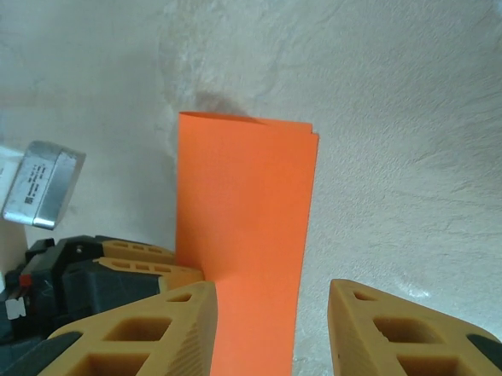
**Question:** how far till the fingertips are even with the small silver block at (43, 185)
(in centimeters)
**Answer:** Estimated 8.1 cm.

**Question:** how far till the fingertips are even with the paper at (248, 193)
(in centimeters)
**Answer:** Estimated 9.7 cm.

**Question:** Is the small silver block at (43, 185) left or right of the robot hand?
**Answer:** Should be left.

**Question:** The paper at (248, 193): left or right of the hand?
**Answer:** Going by the photo, left.

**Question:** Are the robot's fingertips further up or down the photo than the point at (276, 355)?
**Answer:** In the photo, the robot's fingertips appear further up.

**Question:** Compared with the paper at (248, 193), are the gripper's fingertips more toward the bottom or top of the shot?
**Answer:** The gripper's fingertips are nearer the bottom of the shot than the paper at (248, 193).

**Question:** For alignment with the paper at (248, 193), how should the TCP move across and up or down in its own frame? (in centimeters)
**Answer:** Go 1.5 cm left and 2.4 cm down.

